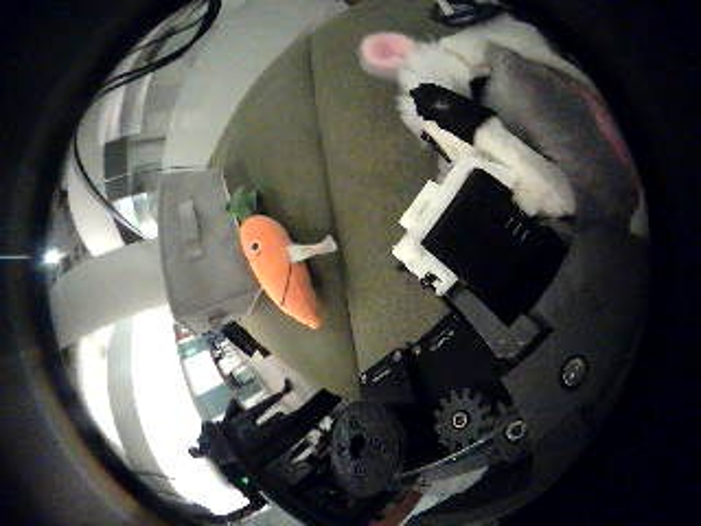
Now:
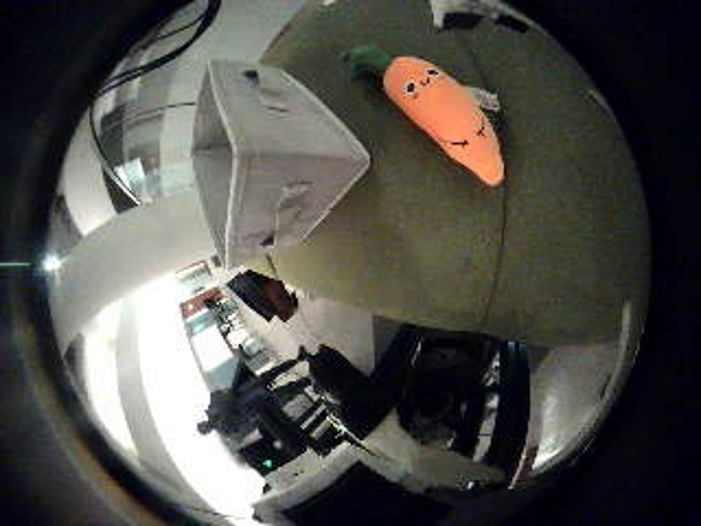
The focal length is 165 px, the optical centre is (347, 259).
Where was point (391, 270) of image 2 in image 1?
[296, 351]
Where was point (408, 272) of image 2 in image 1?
[304, 355]
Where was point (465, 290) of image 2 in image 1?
[338, 378]
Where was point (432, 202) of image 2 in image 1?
hidden
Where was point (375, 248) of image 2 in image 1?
[284, 334]
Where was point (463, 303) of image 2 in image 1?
[341, 385]
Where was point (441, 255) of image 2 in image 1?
[316, 352]
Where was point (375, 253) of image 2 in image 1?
[285, 337]
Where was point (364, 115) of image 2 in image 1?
hidden
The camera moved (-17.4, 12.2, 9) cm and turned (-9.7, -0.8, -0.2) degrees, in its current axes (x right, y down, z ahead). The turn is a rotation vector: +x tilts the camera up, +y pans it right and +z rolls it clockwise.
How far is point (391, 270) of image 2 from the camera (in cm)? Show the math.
Match in image 1: (296, 351)
Lens distortion: too large to triangulate
Depth by eye ≈ 25.6 cm
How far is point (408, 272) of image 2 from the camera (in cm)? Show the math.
Match in image 1: (304, 355)
Lens distortion: too large to triangulate
Depth by eye ≈ 23.9 cm
